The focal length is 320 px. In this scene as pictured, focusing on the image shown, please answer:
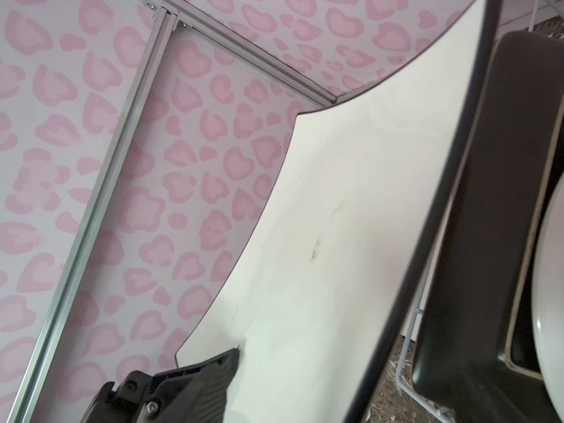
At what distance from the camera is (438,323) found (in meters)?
0.15

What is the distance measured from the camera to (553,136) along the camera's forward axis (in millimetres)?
141

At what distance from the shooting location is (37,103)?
2.048 feet

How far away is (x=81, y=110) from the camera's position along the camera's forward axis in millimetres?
647

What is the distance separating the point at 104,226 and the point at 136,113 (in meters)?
0.21

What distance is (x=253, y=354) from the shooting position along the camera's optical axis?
0.18 m

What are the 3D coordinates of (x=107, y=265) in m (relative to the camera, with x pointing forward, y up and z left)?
(0.682, -0.094, 0.323)

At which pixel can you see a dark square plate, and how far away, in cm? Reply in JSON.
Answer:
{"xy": [500, 208], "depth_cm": 14.8}

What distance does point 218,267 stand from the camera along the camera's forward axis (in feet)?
2.51

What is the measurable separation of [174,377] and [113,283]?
1.723 feet

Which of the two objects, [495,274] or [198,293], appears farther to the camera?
[198,293]

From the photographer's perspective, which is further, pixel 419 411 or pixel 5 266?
pixel 5 266

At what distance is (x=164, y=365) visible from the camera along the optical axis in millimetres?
735

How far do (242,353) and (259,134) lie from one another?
0.64m

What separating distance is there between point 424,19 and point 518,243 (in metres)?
0.45

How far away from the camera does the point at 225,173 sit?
0.75 meters

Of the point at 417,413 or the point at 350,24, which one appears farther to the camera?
the point at 350,24

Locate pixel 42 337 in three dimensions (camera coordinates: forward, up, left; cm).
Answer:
(61.5, -19.3, 38.7)
